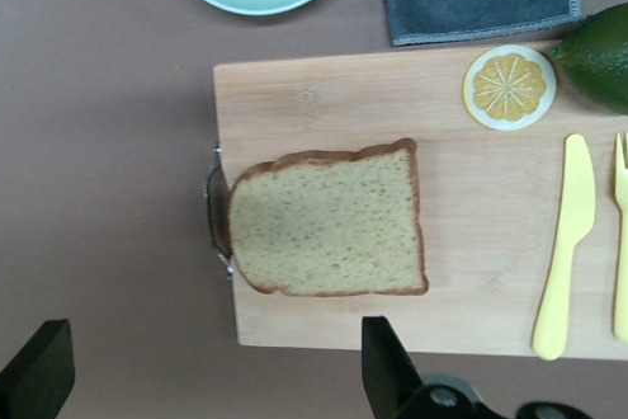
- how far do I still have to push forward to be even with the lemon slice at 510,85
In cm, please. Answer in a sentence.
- The approach depth from the fingertips to the lemon slice at 510,85 is about 17.5cm.
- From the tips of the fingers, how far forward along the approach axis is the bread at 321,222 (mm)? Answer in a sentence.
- The forward offset of the bread at 321,222 from the gripper's fingertips along the approach axis is 198mm.
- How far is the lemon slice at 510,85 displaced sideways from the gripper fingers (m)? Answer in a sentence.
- The side offset from the fingertips to the lemon slice at 510,85 works out to 0.189m to the right.
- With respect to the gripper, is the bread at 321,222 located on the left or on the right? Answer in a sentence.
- In this image, the bread at 321,222 sits on the gripper's right.
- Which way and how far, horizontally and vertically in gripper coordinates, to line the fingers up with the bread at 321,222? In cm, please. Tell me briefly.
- Go 6.5cm to the right and 2.0cm down.
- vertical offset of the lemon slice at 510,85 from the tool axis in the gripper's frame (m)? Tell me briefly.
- The gripper should go 0.080m up.
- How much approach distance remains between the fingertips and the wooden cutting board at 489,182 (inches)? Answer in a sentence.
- To be level with the wooden cutting board at 489,182, the gripper must still advance 7.4in.
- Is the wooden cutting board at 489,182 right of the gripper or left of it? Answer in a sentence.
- Measured against the claw, the wooden cutting board at 489,182 lies right.
